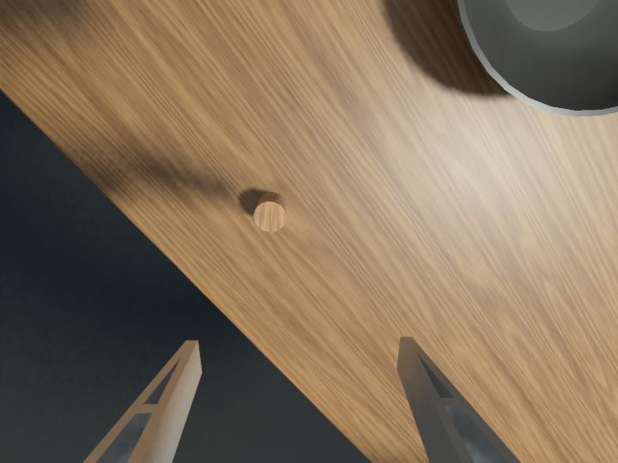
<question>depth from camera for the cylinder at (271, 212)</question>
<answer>approx. 23.0 cm</answer>
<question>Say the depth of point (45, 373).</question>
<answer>approx. 33.6 cm</answer>
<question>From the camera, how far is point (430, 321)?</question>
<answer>approx. 29.1 cm</answer>
